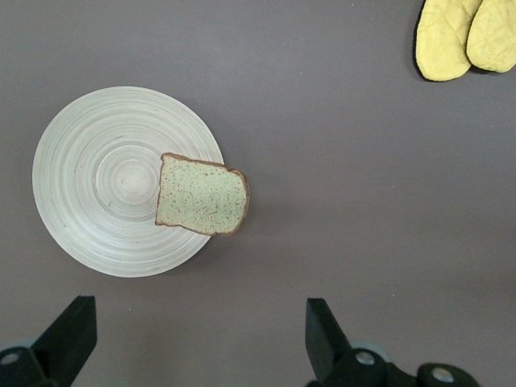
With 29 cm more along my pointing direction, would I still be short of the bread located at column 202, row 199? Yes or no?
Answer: Yes.
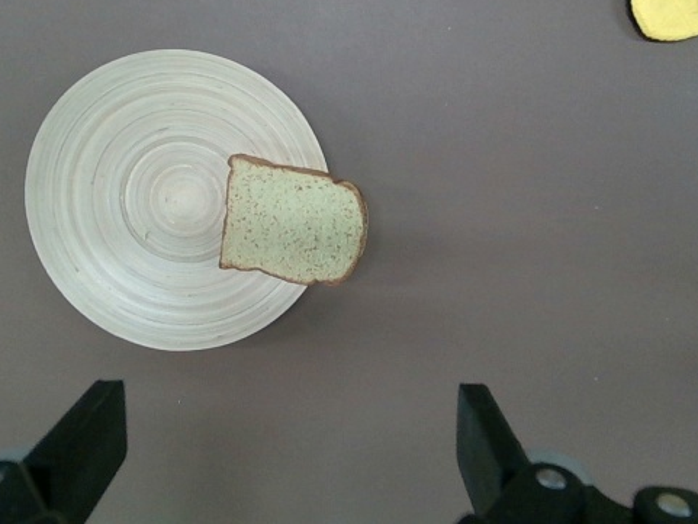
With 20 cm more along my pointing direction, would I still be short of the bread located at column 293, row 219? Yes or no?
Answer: Yes.
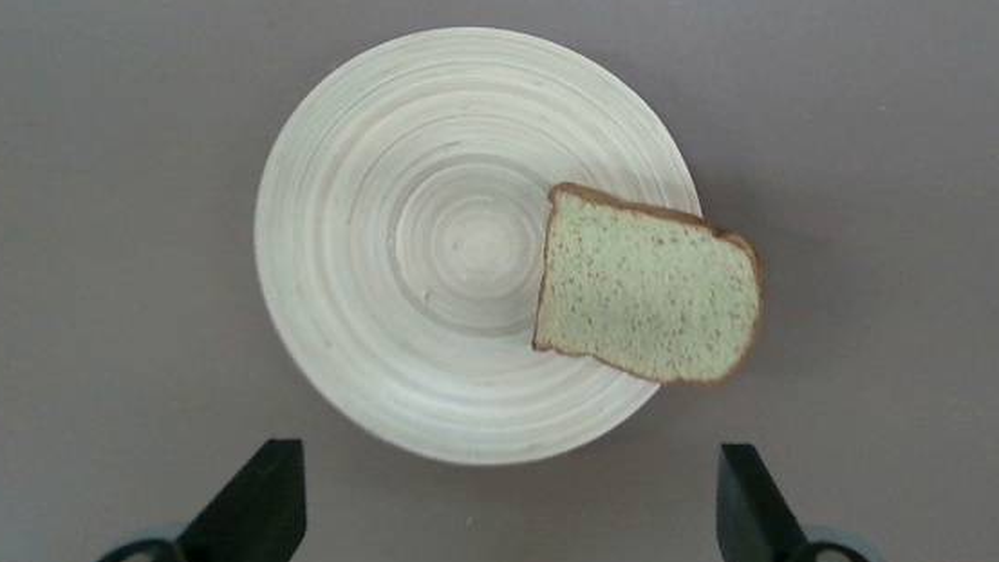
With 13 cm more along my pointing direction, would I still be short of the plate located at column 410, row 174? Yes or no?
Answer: Yes.
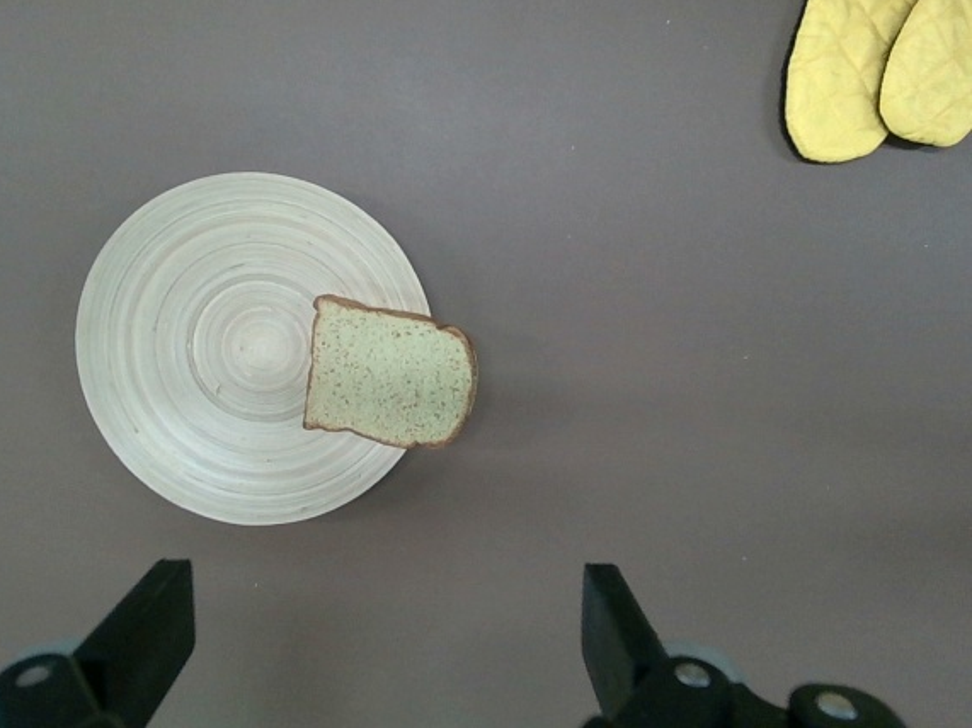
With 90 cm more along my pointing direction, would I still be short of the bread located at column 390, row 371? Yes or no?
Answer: No.
